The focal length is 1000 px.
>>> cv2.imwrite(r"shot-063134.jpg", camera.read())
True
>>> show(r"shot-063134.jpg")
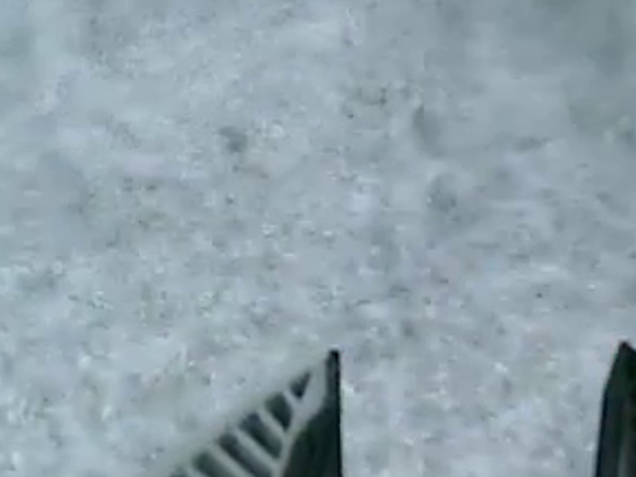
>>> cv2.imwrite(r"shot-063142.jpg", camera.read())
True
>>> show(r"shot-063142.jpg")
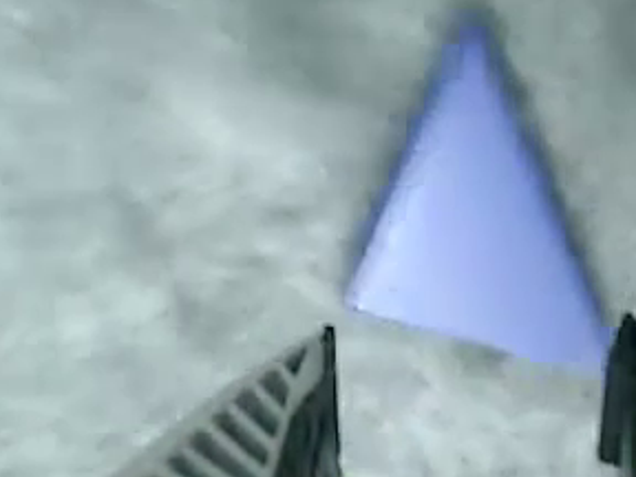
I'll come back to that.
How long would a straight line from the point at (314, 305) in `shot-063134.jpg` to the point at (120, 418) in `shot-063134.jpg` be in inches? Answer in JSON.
{"value_in": 2.0}
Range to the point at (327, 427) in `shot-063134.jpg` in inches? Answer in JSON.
{"value_in": 4.6}
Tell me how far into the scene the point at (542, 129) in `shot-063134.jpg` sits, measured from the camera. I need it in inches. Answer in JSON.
{"value_in": 7.8}
